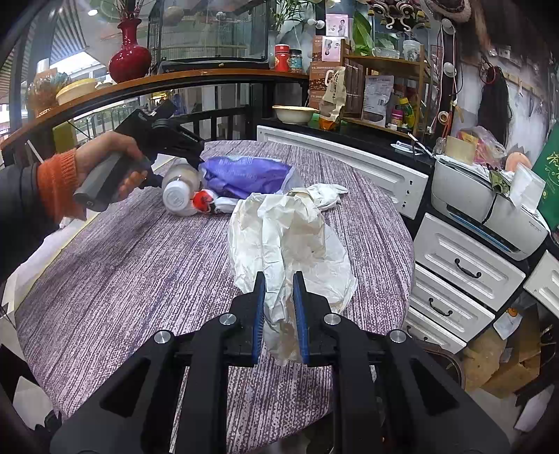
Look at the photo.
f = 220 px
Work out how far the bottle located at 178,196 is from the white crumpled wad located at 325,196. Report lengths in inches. 8.4 inches.
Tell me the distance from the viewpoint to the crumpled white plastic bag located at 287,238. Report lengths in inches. 5.4 inches.
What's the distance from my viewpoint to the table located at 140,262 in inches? 8.5 inches.
